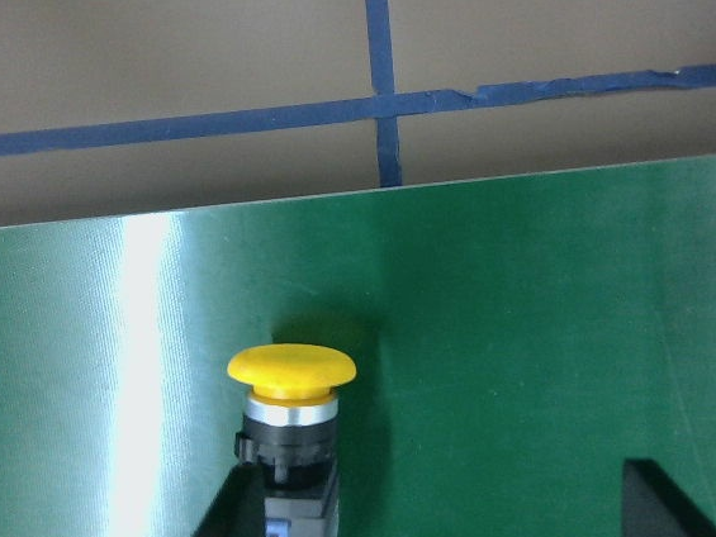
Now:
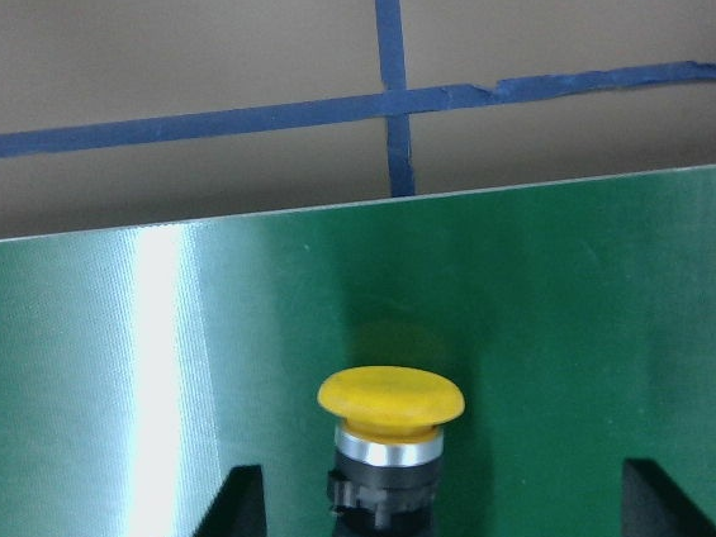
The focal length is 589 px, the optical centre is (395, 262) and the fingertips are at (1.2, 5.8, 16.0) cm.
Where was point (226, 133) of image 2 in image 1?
[229, 133]
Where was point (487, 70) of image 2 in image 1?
[469, 76]
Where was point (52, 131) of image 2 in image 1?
[67, 129]
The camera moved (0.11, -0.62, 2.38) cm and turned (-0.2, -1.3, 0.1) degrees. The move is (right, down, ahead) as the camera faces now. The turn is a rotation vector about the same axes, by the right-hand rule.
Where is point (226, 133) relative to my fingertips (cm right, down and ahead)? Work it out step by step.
Match in image 1: (229, 133)
Lens distortion: small
With the camera's turn undone = (229, 133) rotated by (0.2, 1.3, -0.1) degrees = (243, 132)
Shift in x = 243 - 226 = 17 px
Pixels from centre = 243 - 395 = -152 px
Depth = (focal length × move right - pixels from centre × move ahead) / shift = (589 × 0.11 - (-152) × 2.38) / 17 = (64.79 - (-361.76)) / 17 = 426.55 / 17 = 25.1 cm
Right of the camera = (x - centre x) × depth / focal length = (226 - 395) × 25.1 / 589 = -7.2 cm
Down from the camera = (y - centre y) × depth / focal length = (133 - 262) × 25.1 / 589 = -5.5 cm
Offset = (right, down, depth) - fingertips = (-7.2, -5.5, 25.1) - (1.2, 5.8, 16.0) = (-8.4, -11.3, 9.1) cm
Between the fingers? no
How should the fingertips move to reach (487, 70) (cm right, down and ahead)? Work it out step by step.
Match in image 1: (469, 76)
Lens distortion: small
With the camera's turn undone = (469, 76) rotated by (0.2, 1.3, -0.1) degrees = (482, 73)
Shift in x = 482 - 487 = -5 px, too small to triangulate
Depth by eye ≈ 24.1 cm
Right of the camera = (x - centre x) × depth / focal length = (487 - 395) × 24.1 / 589 = 3.8 cm
Down from the camera = (y - centre y) × depth / focal length = (70 - 262) × 24.1 / 589 = -7.9 cm
Offset = (right, down, depth) - fingertips = (3.8, -7.9, 24.1) - (1.2, 5.8, 16.0) = (2.6, -13.7, 8.1) cm
Between the fingers? no
